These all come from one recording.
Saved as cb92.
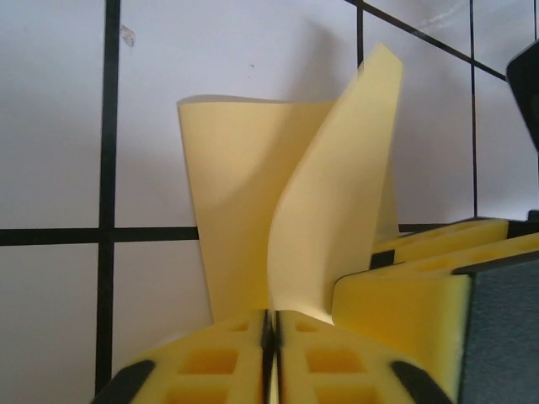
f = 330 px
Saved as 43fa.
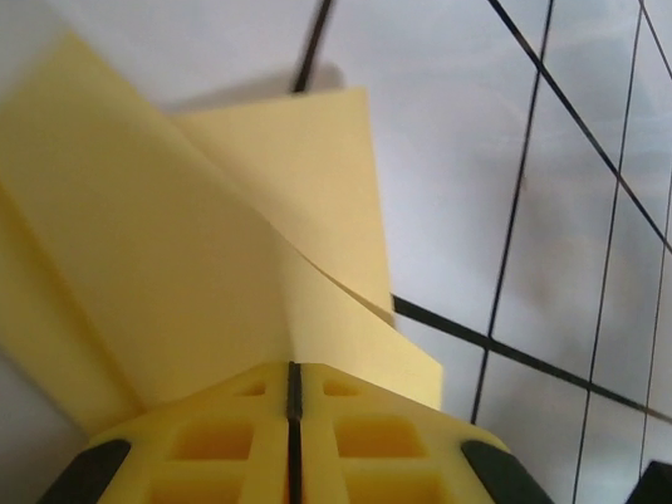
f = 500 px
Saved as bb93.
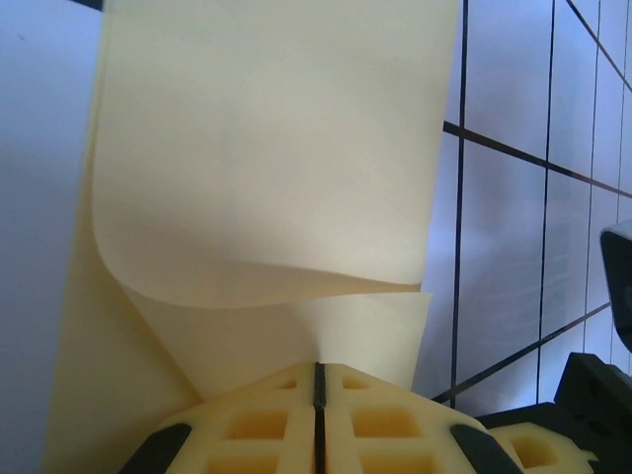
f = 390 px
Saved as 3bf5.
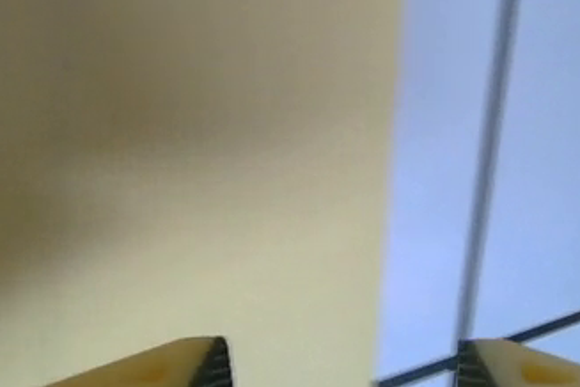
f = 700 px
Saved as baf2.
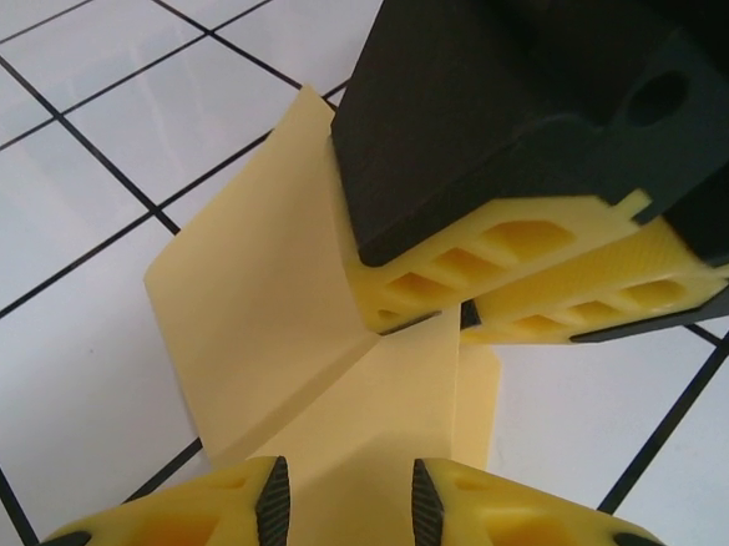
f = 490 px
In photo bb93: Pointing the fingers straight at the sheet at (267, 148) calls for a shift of 1.2 centimeters left and 5.1 centimeters up.
